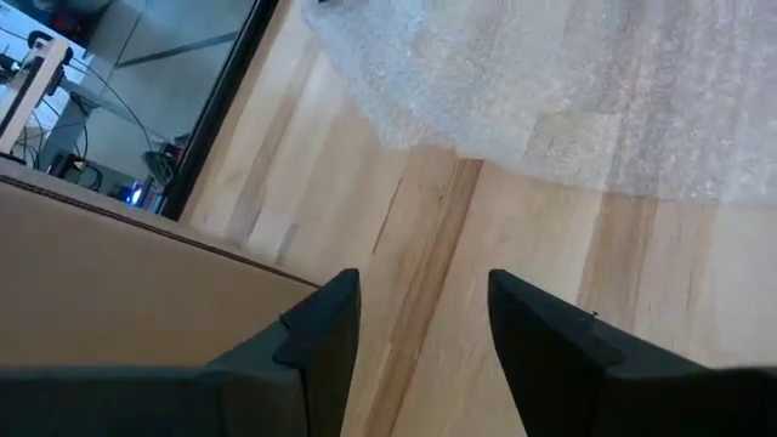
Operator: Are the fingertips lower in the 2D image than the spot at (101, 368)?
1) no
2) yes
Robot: 1
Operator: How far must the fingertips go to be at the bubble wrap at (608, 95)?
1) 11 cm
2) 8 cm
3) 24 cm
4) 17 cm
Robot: 4
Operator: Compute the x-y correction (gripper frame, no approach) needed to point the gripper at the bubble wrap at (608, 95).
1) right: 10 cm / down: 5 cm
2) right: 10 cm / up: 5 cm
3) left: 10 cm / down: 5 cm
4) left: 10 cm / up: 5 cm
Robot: 2
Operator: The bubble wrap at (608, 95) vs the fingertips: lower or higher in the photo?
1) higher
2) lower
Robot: 1
